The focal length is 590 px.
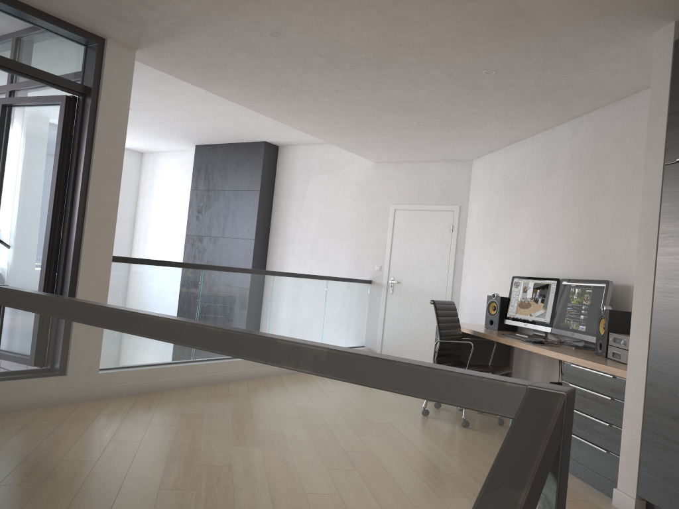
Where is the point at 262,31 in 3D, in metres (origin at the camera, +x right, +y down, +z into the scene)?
(-0.51, -1.50, 3.94)

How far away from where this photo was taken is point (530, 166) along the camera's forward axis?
5833 millimetres

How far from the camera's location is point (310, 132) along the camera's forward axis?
6.64m

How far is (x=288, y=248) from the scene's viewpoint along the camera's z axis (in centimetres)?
876

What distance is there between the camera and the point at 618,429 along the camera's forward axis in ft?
10.9

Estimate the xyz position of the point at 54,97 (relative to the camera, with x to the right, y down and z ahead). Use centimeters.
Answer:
(-212, -117, 438)

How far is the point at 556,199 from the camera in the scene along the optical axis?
209 inches

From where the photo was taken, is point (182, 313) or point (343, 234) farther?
point (343, 234)

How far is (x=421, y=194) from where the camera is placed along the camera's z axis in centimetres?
761

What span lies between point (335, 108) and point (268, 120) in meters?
2.15

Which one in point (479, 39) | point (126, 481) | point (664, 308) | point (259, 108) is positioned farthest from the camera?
point (259, 108)

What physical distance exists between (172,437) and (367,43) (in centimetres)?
333

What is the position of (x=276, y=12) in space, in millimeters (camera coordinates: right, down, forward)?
(-390, -1494, 3626)

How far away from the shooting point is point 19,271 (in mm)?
4456

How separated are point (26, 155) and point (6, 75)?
1.27 meters

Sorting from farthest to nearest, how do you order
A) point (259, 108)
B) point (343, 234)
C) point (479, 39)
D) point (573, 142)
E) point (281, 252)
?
point (281, 252) → point (343, 234) → point (259, 108) → point (573, 142) → point (479, 39)

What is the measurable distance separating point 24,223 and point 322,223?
178 inches

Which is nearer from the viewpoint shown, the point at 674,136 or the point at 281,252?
the point at 674,136

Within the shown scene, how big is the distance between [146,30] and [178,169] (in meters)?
6.30

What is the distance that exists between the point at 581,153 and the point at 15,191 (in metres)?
4.60

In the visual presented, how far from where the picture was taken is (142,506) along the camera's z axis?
1.25 m

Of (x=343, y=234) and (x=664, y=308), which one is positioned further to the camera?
(x=343, y=234)

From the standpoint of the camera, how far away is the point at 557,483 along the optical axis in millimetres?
772
